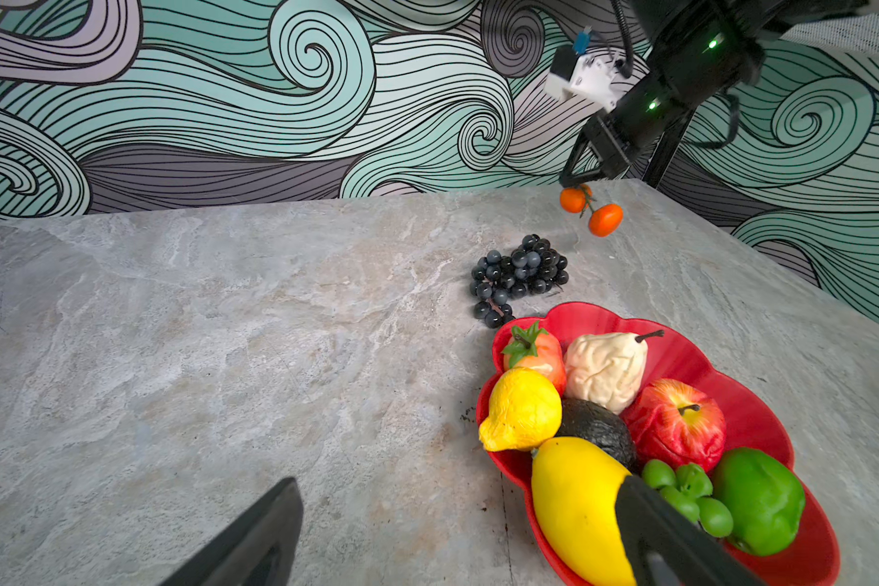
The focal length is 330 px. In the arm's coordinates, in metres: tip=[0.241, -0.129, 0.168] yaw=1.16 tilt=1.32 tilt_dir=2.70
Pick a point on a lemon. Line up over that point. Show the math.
Lemon: pixel (525, 409)
Spot straight below the gripper: below the image
Error right in the image ≈ 0.057 m
Error up in the image ≈ 0.082 m
Image right, in the arm's axes = (cos(yaw), sin(yaw)) = (cos(1.16), sin(1.16)) = (0.399, 0.917)
Image up, in the arm's axes = (-sin(yaw), cos(yaw)) = (-0.917, 0.399)
Move = error right * image right + error up * image up = 0.057 * (0.399, 0.917) + 0.082 * (-0.917, 0.399) = (-0.052, 0.085) m
New position = tip + move = (0.241, -0.129) + (-0.052, 0.085) = (0.189, -0.044) m
Length of the move = sqrt((-0.052)^2 + 0.085^2) = 0.100 m
Lined up before moving (within 0.02 m)? 0.100 >= 0.02, so no
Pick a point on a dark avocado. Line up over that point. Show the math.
Dark avocado: pixel (590, 422)
Spot straight below the gripper: below the image
Error right in the image ≈ 0.115 m
Error up in the image ≈ 0.091 m
Image right, in the arm's axes = (cos(yaw), sin(yaw)) = (cos(1.16), sin(1.16)) = (0.399, 0.917)
Image up, in the arm's axes = (-sin(yaw), cos(yaw)) = (-0.917, 0.399)
Move = error right * image right + error up * image up = 0.115 * (0.399, 0.917) + 0.091 * (-0.917, 0.399) = (-0.038, 0.142) m
New position = tip + move = (0.241, -0.129) + (-0.038, 0.142) = (0.203, 0.013) m
Length of the move = sqrt((-0.038)^2 + 0.142^2) = 0.147 m
Lined up before moving (within 0.02 m)? 0.147 >= 0.02, so no
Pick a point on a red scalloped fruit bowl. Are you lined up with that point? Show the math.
Red scalloped fruit bowl: pixel (805, 564)
Spot straight below the gripper: below the image
Error right in the image ≈ 0.238 m
Error up in the image ≈ 0.013 m
Image right, in the arm's axes = (cos(yaw), sin(yaw)) = (cos(1.16), sin(1.16)) = (0.399, 0.917)
Image up, in the arm's axes = (-sin(yaw), cos(yaw)) = (-0.917, 0.399)
Move = error right * image right + error up * image up = 0.238 * (0.399, 0.917) + 0.013 * (-0.917, 0.399) = (0.083, 0.223) m
New position = tip + move = (0.241, -0.129) + (0.083, 0.223) = (0.324, 0.094) m
Length of the move = sqrt(0.083^2 + 0.223^2) = 0.238 m
Lined up (within 0.02 m)? 0.238 >= 0.02, so no
